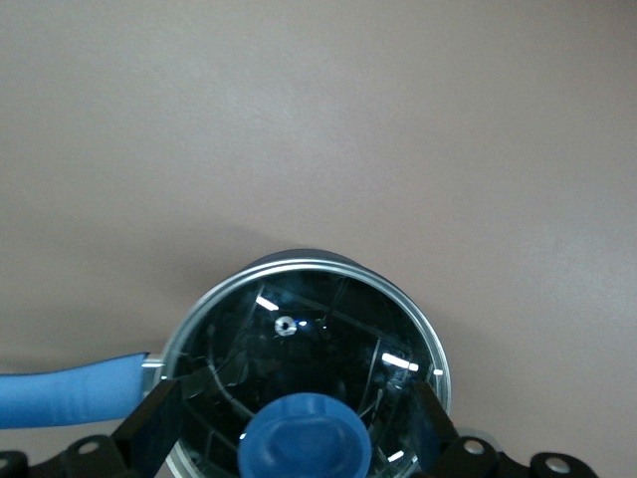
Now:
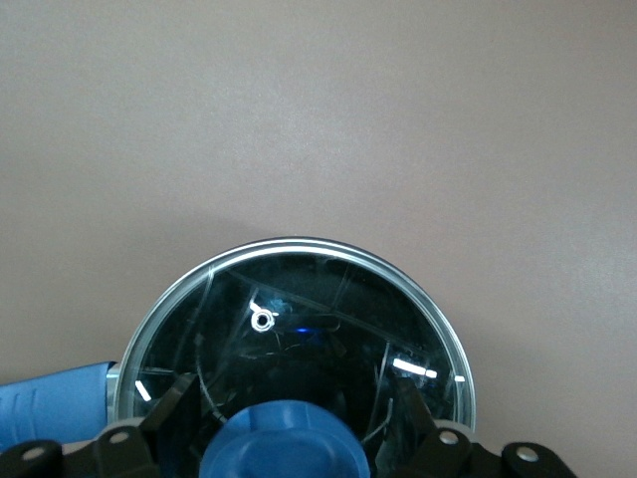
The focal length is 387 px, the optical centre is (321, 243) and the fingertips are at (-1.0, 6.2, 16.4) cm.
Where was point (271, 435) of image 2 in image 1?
[295, 419]
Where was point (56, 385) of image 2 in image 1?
[103, 372]
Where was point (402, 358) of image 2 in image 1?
[390, 352]
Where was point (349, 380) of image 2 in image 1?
[348, 372]
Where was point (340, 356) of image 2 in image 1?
[340, 351]
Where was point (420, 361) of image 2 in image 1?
[405, 356]
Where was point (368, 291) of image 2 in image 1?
[367, 299]
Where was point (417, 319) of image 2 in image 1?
[405, 322]
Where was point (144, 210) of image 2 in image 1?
[166, 214]
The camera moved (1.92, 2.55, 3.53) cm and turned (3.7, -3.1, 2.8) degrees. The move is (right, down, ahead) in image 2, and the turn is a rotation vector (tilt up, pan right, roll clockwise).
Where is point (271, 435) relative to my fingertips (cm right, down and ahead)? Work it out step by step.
Same point in image 1: (295, 419)
Lens distortion: small
Corrected for the turn = (295, 419) rotated by (-3.7, 3.1, -2.8) degrees = (325, 450)
Disparity in x = 325 - 271 = 54 px
Pixels from centre = 325 - 321 = 4 px
Depth = (focal length * move right - pixels from centre * move ahead) / disparity = (387 * 1.92 - 4 * 3.53) / 54 = (743.04 - 14.12) / 54 = 728.92 / 54 = 13.5 cm
Right of the camera = (x - centre x) * depth / focal length = (271 - 321) * 13.5 / 387 = -1.7 cm
Down from the camera = (y - centre y) * depth / focal length = (435 - 243) * 13.5 / 387 = 6.7 cm
From the fingertips = (right, down, depth) - fingertips = (-1.7, 6.7, 13.5) - (-1.0, 6.2, 16.4) = (-0.7, 0.5, -2.9) cm
Between the fingers? maybe
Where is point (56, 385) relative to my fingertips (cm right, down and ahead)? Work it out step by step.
Same point in image 1: (103, 372)
Lens distortion: small
Corrected for the turn = (103, 372) rotated by (-3.7, 3.1, -2.8) degrees = (132, 406)
Disparity in x = 132 - 56 = 76 px
Pixels from centre = 132 - 321 = -189 px
Depth = (focal length * move right - pixels from centre * move ahead) / disparity = (387 * 1.92 - (-189) * 3.53) / 76 = (743.04 - (-667.17)) / 76 = 1410.21 / 76 = 18.6 cm
Right of the camera: about -12.9 cm
Down from the camera: about 6.9 cm
From the fingertips = (right, down, depth) - fingertips = (-12.9, 6.9, 18.6) - (-1.0, 6.2, 16.4) = (-11.9, 0.7, 2.2) cm
Between the fingers? no
